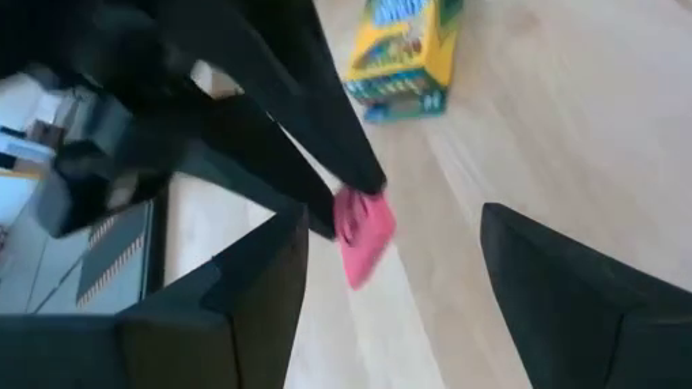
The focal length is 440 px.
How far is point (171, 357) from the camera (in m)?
0.045
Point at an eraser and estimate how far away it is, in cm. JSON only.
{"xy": [363, 234], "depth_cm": 12.3}
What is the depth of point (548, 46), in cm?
23.9
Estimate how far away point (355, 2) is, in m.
0.397
